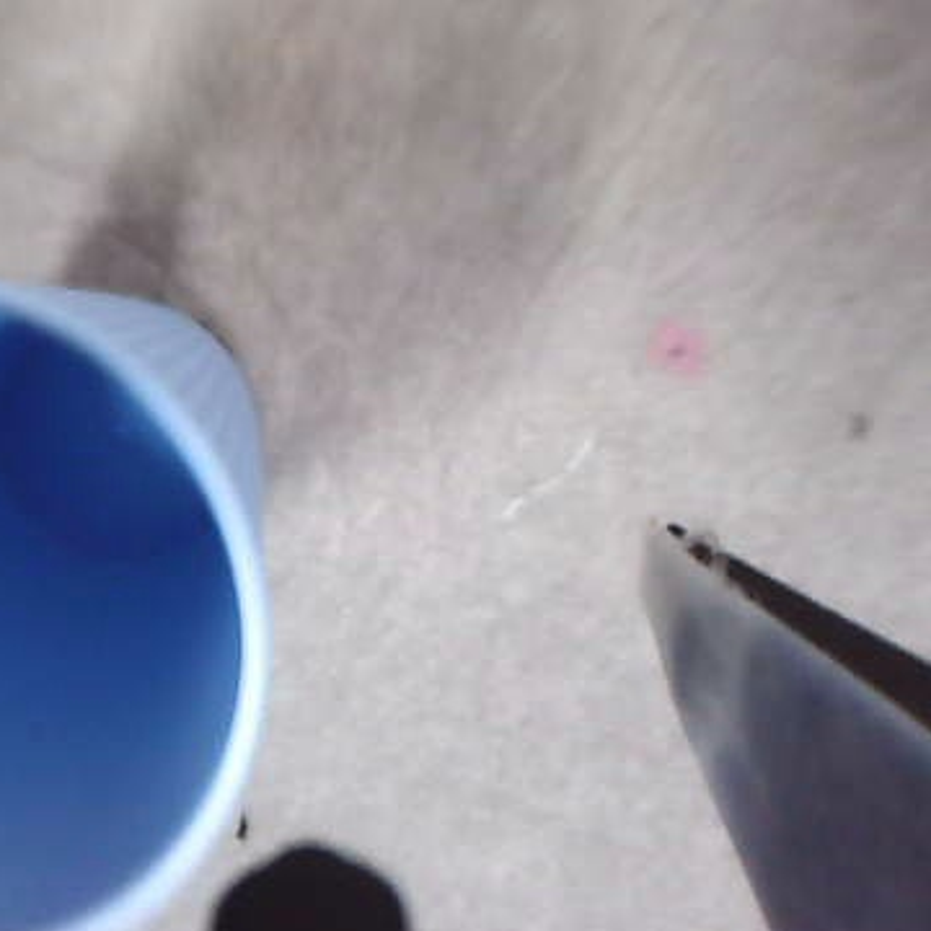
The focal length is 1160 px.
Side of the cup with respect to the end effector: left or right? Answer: left
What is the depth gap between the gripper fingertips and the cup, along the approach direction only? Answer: 0.094 m
